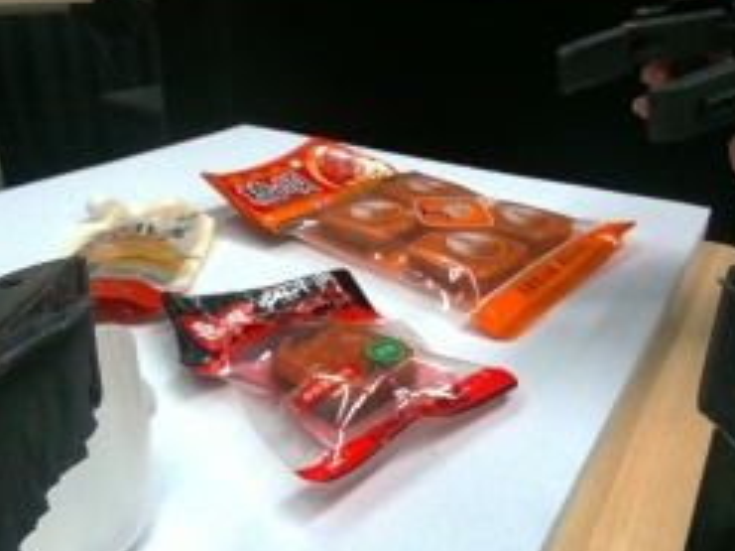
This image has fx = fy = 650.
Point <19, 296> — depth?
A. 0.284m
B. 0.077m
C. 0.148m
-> B
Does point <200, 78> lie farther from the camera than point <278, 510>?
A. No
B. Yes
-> B
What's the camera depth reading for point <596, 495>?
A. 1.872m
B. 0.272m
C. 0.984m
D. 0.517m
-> B
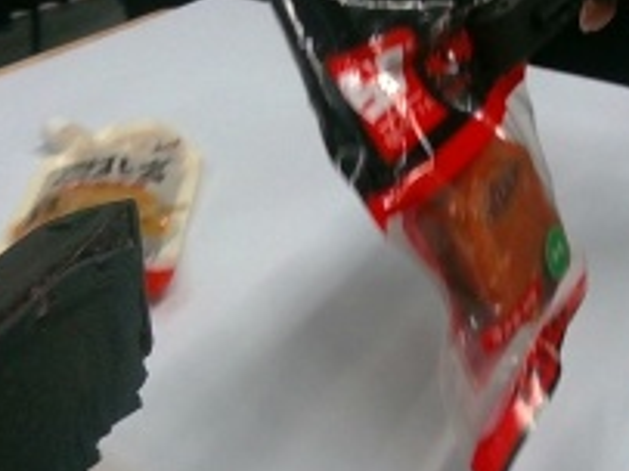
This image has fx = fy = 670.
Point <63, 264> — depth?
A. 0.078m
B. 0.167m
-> A
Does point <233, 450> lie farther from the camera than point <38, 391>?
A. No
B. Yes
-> B
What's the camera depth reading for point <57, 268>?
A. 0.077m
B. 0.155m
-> A
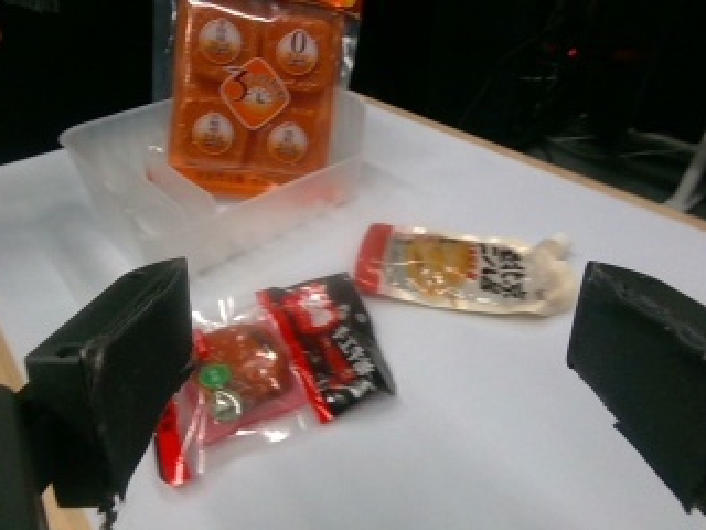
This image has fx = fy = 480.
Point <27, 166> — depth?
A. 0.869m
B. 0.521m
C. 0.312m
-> B
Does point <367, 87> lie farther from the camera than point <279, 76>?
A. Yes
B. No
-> A
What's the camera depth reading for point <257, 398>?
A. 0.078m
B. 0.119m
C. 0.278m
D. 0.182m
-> C
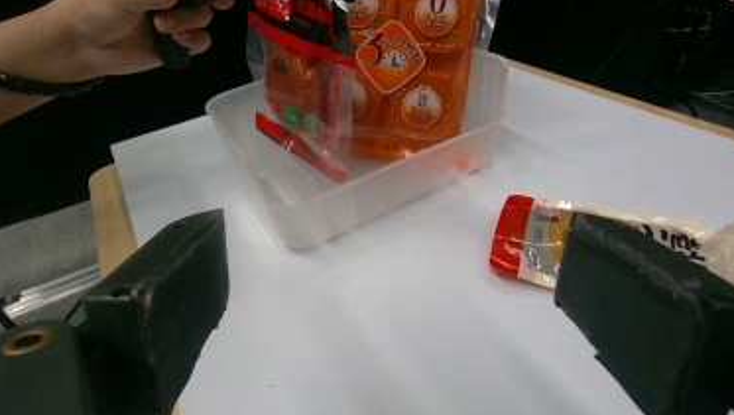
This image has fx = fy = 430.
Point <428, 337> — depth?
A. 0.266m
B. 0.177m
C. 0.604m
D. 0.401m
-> A
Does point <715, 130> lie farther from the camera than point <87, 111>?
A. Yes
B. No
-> B
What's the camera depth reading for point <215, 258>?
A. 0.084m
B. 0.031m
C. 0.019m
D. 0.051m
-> A
